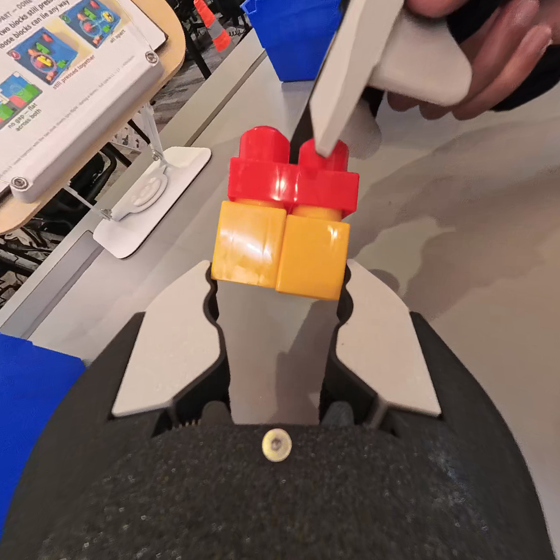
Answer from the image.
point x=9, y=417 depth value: 155 millimeters
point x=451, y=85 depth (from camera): 97 millimeters
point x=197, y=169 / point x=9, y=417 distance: 348 millimeters
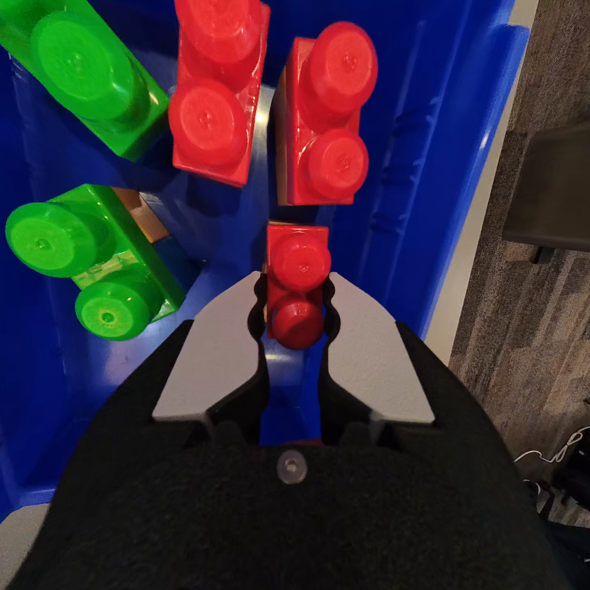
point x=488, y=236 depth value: 1077 millimeters
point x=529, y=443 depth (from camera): 1697 millimeters
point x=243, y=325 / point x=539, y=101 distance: 1437 millimeters
